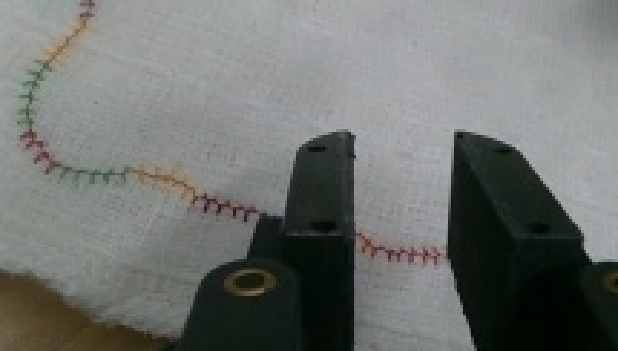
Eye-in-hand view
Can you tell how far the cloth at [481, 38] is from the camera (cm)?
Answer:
16.9cm
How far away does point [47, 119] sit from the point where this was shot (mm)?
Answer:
126mm
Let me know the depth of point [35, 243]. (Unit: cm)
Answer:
11.5cm
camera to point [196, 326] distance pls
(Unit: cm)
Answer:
6.2cm
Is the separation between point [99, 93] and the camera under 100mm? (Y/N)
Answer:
N
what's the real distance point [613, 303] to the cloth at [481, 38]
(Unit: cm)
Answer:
11.8cm
